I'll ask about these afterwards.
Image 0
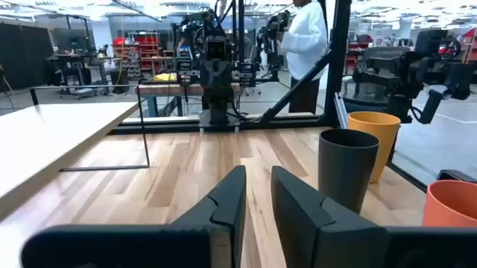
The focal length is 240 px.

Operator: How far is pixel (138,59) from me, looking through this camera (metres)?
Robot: 3.96
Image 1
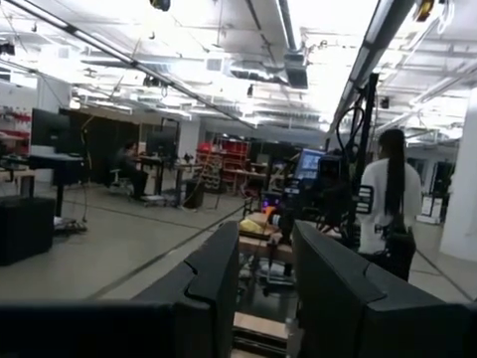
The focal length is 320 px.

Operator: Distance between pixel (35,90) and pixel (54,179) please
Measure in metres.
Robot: 1.75
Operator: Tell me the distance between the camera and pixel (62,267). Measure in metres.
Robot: 3.07
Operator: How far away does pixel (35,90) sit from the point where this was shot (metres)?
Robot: 4.88
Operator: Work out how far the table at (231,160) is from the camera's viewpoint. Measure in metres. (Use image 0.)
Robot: 0.58
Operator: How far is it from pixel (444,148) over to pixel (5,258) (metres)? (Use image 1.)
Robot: 6.15
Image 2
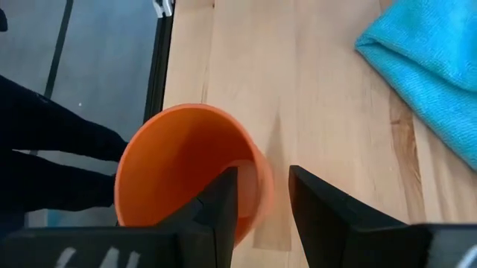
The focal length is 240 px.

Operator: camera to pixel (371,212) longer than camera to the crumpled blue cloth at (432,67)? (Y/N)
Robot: N
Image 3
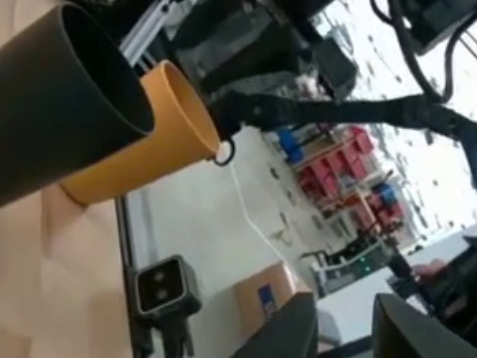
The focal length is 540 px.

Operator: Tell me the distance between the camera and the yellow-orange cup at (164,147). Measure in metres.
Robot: 0.44
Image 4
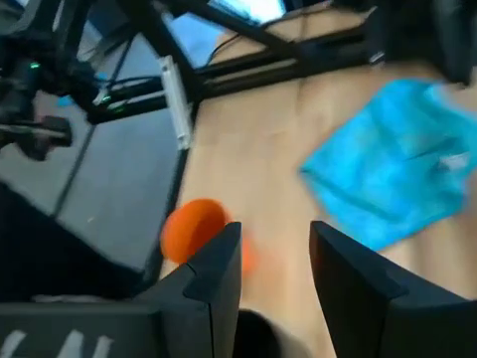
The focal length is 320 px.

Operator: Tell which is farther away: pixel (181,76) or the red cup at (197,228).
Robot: pixel (181,76)
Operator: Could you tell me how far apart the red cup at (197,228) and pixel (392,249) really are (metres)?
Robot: 0.22
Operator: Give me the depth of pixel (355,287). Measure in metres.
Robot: 0.07
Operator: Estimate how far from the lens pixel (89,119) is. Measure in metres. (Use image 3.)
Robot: 0.27
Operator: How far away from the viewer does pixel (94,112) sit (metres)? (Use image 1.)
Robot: 5.50
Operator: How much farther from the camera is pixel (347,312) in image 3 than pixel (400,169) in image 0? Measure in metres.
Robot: 3.00
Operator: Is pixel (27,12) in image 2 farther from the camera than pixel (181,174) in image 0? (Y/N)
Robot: Y
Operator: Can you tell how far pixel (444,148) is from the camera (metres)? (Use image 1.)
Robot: 5.27
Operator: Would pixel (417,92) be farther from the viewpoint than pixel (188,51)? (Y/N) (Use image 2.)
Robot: N
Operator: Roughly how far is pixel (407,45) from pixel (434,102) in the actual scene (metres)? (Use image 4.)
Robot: 0.12
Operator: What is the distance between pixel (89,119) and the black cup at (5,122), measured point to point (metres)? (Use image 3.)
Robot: 0.04
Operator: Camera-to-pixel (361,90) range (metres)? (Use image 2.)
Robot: 0.20
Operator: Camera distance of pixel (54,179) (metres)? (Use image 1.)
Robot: 4.04
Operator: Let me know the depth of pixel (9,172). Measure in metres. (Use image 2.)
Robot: 0.51
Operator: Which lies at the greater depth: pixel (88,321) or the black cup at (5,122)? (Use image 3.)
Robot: pixel (88,321)
